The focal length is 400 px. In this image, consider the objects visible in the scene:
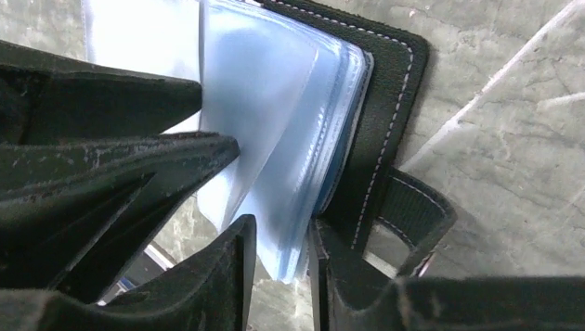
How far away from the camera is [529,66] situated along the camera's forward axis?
96mm

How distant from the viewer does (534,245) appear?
109 mm

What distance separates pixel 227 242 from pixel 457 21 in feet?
0.277

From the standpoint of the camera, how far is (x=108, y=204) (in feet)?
0.400

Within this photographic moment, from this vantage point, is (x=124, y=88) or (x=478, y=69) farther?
(x=124, y=88)

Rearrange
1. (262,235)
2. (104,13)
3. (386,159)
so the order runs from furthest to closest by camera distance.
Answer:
(104,13), (262,235), (386,159)

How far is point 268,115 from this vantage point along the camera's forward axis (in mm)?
142

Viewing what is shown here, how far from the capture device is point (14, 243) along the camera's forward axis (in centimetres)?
11.1

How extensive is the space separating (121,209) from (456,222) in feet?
0.336

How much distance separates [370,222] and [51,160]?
95 millimetres

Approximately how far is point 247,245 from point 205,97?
6.1cm

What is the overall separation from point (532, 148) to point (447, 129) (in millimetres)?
22

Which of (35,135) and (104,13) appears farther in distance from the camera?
(104,13)

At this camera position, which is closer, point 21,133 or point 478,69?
point 478,69

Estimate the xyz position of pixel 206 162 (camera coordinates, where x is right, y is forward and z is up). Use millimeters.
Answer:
(-30, 142, 1)

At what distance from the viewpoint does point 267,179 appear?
5.86 inches

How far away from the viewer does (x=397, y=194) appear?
0.128 meters

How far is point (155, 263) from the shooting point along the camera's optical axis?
0.268 m

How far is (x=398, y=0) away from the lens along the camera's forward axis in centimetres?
11.0

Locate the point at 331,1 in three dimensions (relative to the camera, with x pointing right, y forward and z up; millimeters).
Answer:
(12, 123, 50)

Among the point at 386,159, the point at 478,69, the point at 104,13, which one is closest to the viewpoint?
the point at 478,69

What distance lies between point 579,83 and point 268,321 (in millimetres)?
172

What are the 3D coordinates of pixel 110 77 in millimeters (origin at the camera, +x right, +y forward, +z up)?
(-59, 132, 29)
